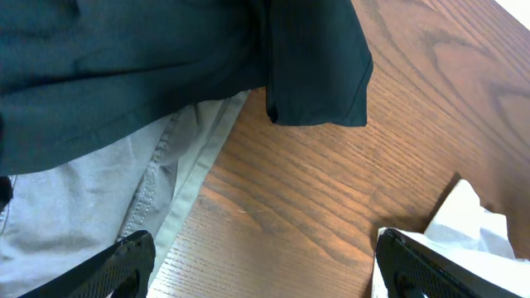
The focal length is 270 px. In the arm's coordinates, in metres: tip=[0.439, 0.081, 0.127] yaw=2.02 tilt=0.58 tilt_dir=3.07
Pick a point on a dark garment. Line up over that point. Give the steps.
Dark garment: pixel (166, 58)
Going straight down, the gripper lands at: (215, 194)
Gap right in the picture ≈ -0.039 m
Gap up in the picture ≈ 0.093 m
Picture right, in the arm's axes = (cos(yaw), sin(yaw)) = (cos(2.02), sin(2.02)) = (-0.434, 0.901)
Picture up, in the arm's axes = (-sin(yaw), cos(yaw)) = (-0.901, -0.434)
Move = gap right × picture right + gap up × picture up = -0.039 × (-0.434, 0.901) + 0.093 × (-0.901, -0.434) = (-0.067, -0.076) m
New position = tip + move = (0.439, 0.081) + (-0.067, -0.076) = (0.372, 0.005) m
Length of the move = √((-0.067)² + (-0.076)²) = 0.101 m
Lined up before the move (within 0.02 m)? 0.101 ≥ 0.02, so no
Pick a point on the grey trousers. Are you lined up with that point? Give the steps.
Grey trousers: pixel (83, 199)
Going straight down, the gripper lands at: (215, 194)
Gap right in the picture ≈ -0.089 m
Gap up in the picture ≈ 0.002 m
Picture right, in the arm's axes = (cos(yaw), sin(yaw)) = (cos(2.02), sin(2.02)) = (-0.434, 0.901)
Picture up, in the arm's axes = (-sin(yaw), cos(yaw)) = (-0.901, -0.434)
Move = gap right × picture right + gap up × picture up = -0.089 × (-0.434, 0.901) + 0.002 × (-0.901, -0.434) = (0.037, -0.081) m
New position = tip + move = (0.439, 0.081) + (0.037, -0.081) = (0.476, 0.000) m
Length of the move = √(0.037² + (-0.081)²) = 0.089 m
Lined up (within 0.02 m)? 0.089 ≥ 0.02, so no
